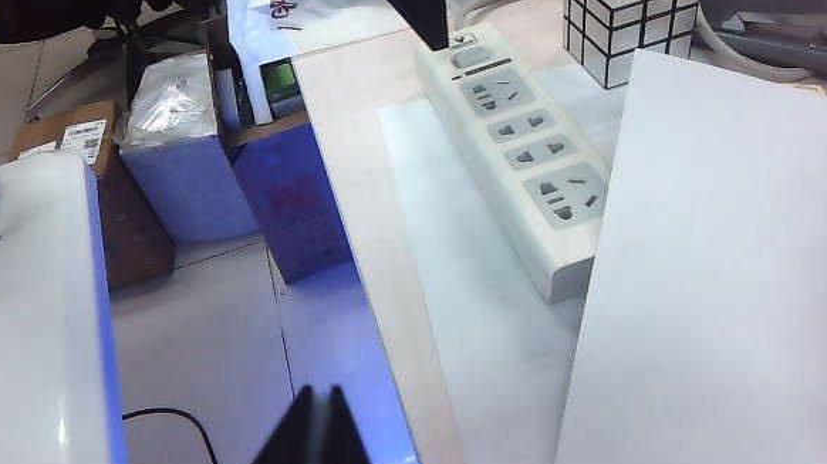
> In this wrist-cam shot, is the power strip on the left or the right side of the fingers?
right
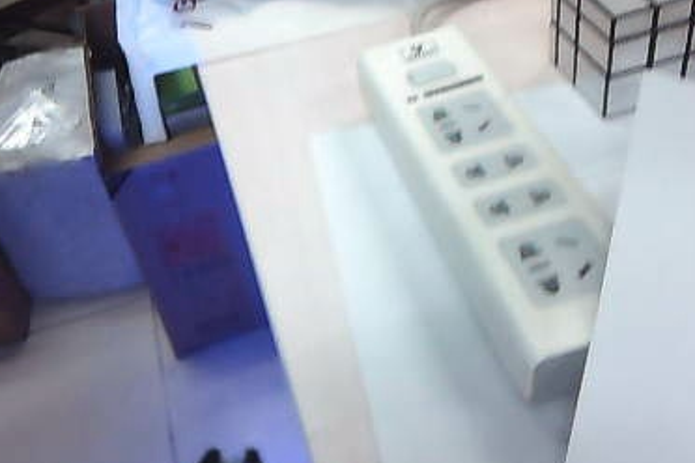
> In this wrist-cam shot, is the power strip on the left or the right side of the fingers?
right
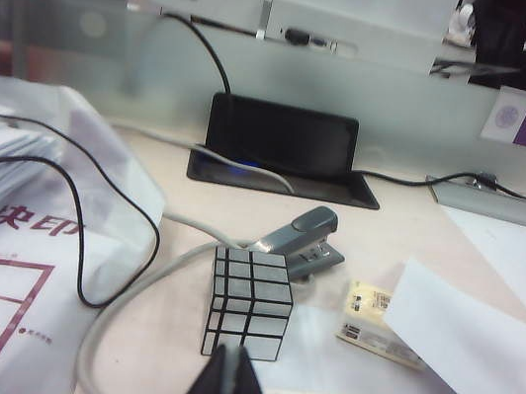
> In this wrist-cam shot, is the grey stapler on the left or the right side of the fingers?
right
